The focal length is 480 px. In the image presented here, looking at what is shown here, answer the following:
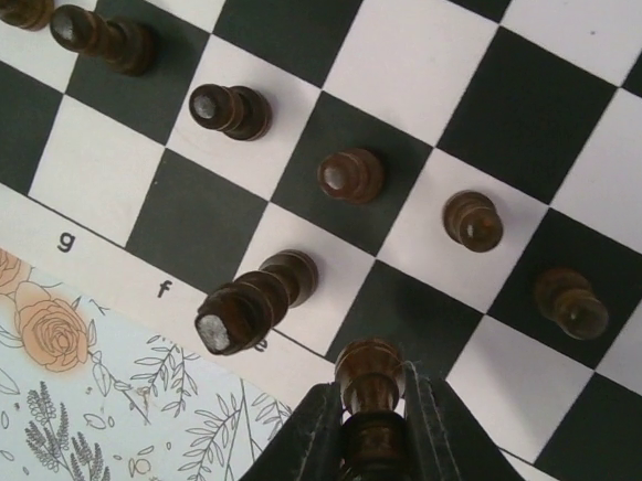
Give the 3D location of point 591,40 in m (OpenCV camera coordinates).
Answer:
(0.073, -0.054, 0.120)

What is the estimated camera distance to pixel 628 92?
0.120m

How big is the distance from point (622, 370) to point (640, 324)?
0.015 meters

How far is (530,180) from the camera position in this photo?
0.130 meters

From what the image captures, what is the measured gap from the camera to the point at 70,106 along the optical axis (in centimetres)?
15.9

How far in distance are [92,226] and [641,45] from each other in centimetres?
17.4

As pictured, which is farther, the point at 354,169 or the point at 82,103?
the point at 82,103

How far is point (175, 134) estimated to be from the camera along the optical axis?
15.2cm

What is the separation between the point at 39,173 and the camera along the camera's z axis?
16.6 cm

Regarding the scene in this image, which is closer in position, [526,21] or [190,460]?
[526,21]

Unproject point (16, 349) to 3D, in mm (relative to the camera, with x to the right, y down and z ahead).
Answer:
(-108, 39, 181)

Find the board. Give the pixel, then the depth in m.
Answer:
(522, 104), 0.127 m

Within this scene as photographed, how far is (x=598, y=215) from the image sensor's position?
4.99 inches

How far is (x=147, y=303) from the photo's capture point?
0.537ft

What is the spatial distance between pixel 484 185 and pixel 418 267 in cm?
3.1

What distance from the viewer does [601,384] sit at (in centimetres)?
13.4

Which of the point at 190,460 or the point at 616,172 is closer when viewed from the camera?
the point at 616,172
